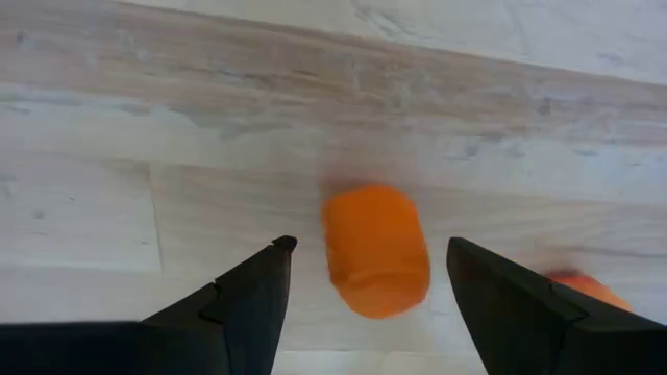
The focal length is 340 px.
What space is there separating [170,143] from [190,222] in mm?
30

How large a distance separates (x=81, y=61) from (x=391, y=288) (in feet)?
0.362

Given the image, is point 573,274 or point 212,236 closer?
point 212,236

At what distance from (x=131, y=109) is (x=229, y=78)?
3.1cm

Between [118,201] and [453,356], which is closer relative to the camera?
[118,201]

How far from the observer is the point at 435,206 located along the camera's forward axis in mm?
128

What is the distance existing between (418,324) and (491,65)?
118 millimetres

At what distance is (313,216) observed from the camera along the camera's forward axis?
0.125 meters

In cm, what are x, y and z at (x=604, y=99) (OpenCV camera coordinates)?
(9.1, -3.1, 11.3)

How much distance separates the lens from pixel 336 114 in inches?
4.20

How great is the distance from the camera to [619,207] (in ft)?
0.451

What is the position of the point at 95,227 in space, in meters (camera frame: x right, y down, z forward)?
(-0.085, 0.013, 0.118)

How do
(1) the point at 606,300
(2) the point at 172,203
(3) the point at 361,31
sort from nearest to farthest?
1. (3) the point at 361,31
2. (2) the point at 172,203
3. (1) the point at 606,300

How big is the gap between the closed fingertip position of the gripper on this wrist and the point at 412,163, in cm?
3.4

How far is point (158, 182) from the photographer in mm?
112

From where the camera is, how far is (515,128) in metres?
0.115

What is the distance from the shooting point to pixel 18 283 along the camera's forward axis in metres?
0.127

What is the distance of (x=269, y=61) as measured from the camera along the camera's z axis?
0.319ft

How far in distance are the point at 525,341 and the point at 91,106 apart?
0.127 meters

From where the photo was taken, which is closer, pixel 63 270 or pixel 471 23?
pixel 471 23

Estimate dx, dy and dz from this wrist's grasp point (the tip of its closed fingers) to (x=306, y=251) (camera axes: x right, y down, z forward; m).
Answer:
(-0.022, 0.005, 0.023)

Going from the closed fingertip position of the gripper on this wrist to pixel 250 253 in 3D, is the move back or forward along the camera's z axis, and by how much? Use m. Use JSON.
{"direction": "forward", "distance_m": 0.021}

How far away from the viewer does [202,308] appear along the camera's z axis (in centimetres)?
6.3

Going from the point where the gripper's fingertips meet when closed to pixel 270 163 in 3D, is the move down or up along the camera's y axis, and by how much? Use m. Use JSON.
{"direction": "up", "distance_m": 0.028}

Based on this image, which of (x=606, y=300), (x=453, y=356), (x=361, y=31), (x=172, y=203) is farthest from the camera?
(x=453, y=356)

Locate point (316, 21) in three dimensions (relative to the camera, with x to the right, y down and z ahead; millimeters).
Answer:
(-6, -47, 93)

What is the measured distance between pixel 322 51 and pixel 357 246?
0.060 metres
